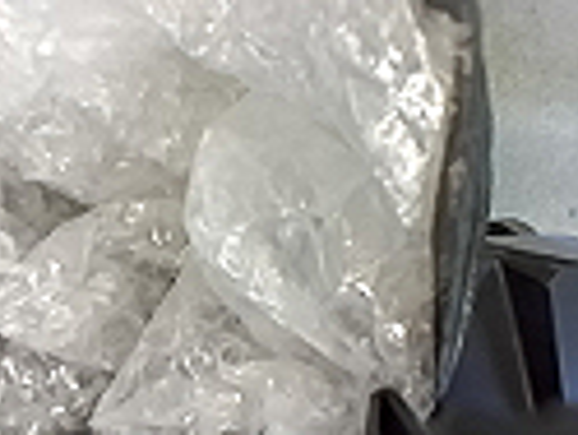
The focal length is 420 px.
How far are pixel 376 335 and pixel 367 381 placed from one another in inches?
0.57

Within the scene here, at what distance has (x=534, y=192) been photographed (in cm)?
83.2

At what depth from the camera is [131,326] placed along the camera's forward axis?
175 millimetres

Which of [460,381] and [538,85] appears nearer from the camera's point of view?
[460,381]

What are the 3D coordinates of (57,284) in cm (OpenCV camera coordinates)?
(-8.9, 2.6, 17.0)

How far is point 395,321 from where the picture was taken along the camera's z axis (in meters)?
0.11

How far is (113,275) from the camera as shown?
0.580ft

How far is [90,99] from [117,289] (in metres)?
0.07

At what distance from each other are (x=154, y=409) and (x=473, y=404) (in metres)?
0.34

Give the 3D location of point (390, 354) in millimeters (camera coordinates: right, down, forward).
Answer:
(27, 36, 109)

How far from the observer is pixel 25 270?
0.17 meters

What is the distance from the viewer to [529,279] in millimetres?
423

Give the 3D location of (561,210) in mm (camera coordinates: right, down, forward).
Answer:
(599, -15, 875)

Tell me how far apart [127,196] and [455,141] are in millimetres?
138

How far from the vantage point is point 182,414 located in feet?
0.49

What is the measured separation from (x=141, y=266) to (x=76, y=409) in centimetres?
6.3

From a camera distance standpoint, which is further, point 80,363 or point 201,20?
point 80,363

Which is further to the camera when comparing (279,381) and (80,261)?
(80,261)

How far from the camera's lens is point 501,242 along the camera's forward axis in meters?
0.48

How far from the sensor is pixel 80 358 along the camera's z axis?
0.17m

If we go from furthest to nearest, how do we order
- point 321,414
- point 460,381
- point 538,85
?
point 538,85 → point 460,381 → point 321,414

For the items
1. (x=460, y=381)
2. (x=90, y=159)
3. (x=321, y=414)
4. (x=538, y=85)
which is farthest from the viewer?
(x=538, y=85)

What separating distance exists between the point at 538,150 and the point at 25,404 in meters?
0.93
